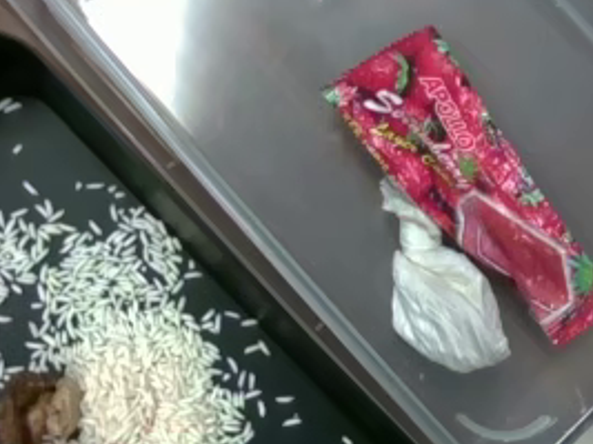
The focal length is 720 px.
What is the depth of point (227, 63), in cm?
28.9
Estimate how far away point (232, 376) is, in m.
0.273
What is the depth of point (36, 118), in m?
0.272
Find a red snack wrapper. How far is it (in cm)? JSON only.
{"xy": [405, 98], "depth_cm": 28.0}
